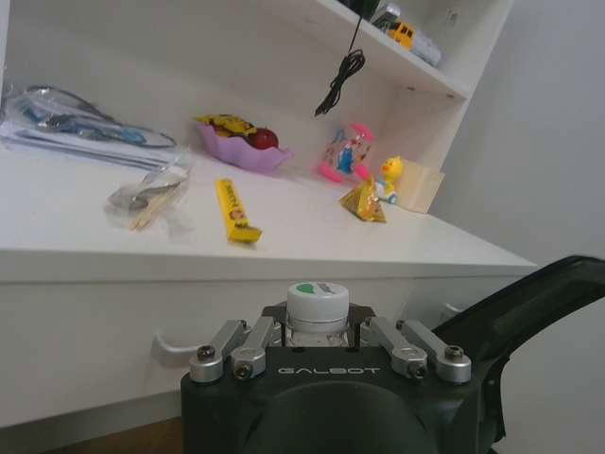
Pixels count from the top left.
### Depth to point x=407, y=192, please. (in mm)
970 millimeters.

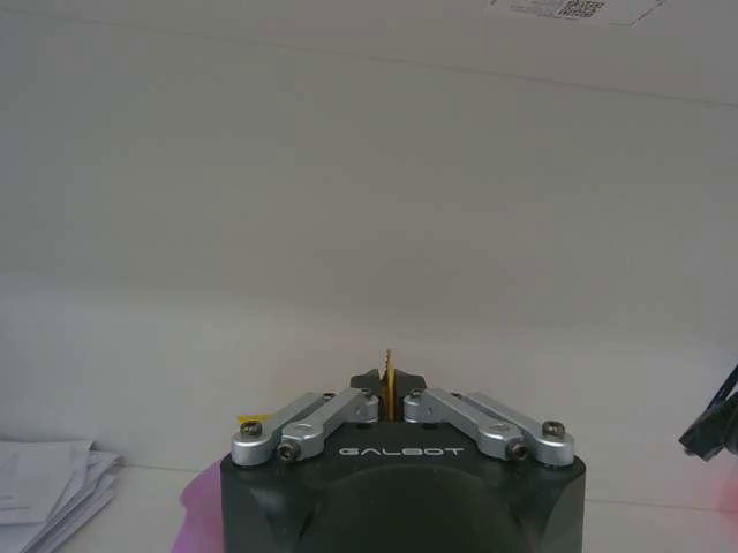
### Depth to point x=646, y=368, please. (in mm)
395 millimeters.

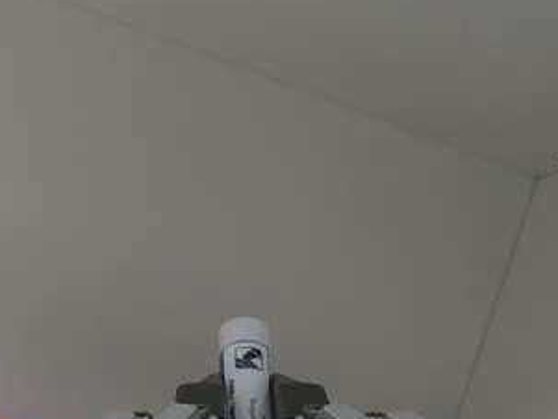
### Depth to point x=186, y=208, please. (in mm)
376 millimeters.

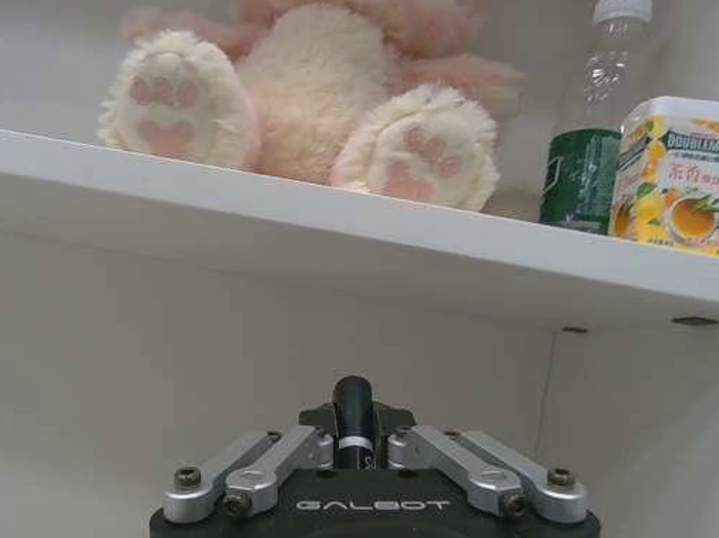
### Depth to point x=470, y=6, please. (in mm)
406 millimeters.

